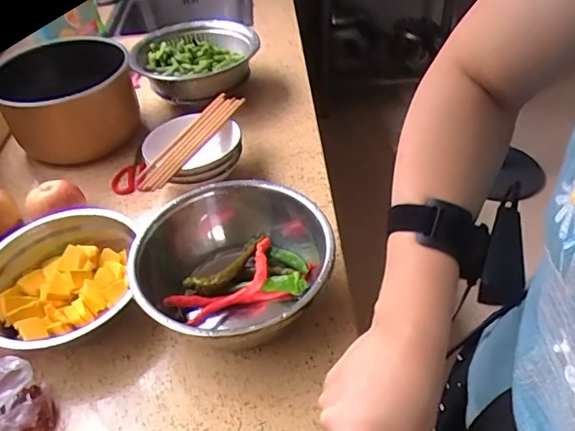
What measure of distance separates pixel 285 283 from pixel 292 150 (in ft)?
1.054

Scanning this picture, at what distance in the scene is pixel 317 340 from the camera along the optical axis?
58.1 centimetres

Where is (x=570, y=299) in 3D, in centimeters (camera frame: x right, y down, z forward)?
(13.0, 3.9, 22.6)

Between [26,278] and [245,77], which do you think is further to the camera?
[245,77]

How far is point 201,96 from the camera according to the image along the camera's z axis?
37.66 inches

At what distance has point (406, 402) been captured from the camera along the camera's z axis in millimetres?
314

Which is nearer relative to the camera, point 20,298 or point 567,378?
point 567,378

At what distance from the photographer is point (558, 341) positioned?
0.258 metres

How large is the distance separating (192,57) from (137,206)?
0.374 meters

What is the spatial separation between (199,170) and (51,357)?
310 mm

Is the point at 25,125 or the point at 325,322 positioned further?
the point at 25,125

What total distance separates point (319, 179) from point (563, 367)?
1.865ft

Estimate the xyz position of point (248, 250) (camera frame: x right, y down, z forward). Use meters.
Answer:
(-0.051, 0.046, 0.650)

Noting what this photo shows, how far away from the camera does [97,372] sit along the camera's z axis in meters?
0.573

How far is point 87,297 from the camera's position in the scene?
60.4 centimetres

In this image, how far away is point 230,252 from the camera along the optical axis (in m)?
0.684

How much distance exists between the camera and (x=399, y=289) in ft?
1.109

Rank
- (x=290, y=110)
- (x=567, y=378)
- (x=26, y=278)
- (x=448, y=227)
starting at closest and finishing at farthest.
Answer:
(x=567, y=378) < (x=448, y=227) < (x=26, y=278) < (x=290, y=110)

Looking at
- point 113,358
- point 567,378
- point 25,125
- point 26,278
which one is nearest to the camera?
point 567,378

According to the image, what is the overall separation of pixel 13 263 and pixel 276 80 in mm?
616

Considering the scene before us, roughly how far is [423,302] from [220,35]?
2.941 ft

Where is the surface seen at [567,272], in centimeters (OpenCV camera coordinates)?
(12.9, 2.6, 22.6)

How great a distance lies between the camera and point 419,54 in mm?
2557
